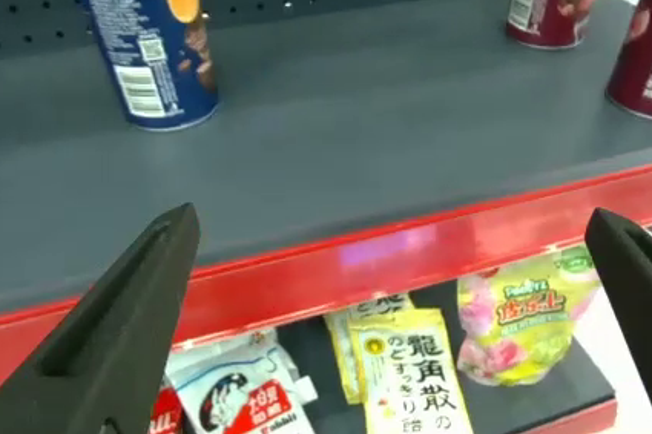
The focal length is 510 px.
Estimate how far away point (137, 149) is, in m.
0.328
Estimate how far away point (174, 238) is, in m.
0.117
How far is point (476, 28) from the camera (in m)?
0.453
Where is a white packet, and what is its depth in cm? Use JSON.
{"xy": [238, 391], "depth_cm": 60.0}
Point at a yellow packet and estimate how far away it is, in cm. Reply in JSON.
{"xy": [414, 407], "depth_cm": 61.1}
